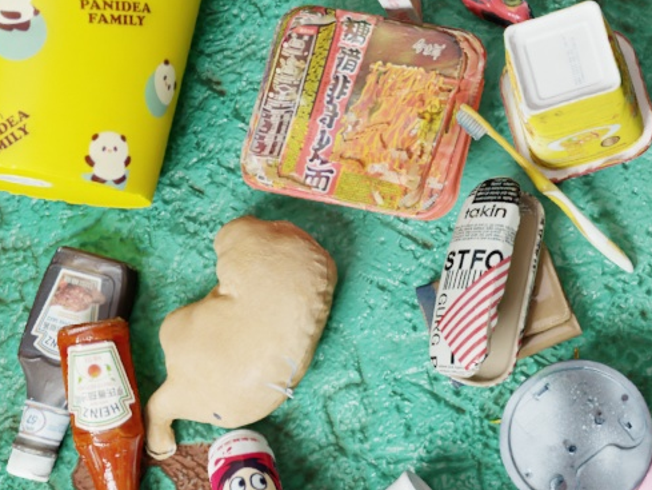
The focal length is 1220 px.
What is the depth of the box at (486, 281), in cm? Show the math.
Edges: (508, 177), (460, 382)
Real span across the line of sight ≈ 16.5 cm
Span in the image = √((508 − 460)² + (382 − 177)²) = 211 px
Depth = focal length × real span ÷ span in the image = 1220 × 16.5 ÷ 211 = 95.4 cm
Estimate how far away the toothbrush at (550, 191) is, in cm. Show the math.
Edges: (457, 109), (634, 267)
Real span across the line of sight ≈ 18.8 cm
Span in the image = √((634 − 457)² + (267 − 109)²) = 237 px
Depth = focal length × real span ÷ span in the image = 1220 × 18.8 ÷ 237 = 96.8 cm
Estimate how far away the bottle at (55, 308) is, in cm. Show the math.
Edges: (101, 255), (18, 477)
Real span across the line of sight ≈ 20.0 cm
Span in the image = √((101 − 18)² + (477 − 255)²) = 237 px
Depth = focal length × real span ÷ span in the image = 1220 × 20.0 ÷ 237 = 103.0 cm
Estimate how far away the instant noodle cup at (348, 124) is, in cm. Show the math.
Edges: (256, 98), (469, 142)
Real span across the line of sight ≈ 18.0 cm
Span in the image = √((469 − 256)² + (142 − 98)²) = 217 px
Depth = focal length × real span ÷ span in the image = 1220 × 18.0 ÷ 217 = 101.2 cm
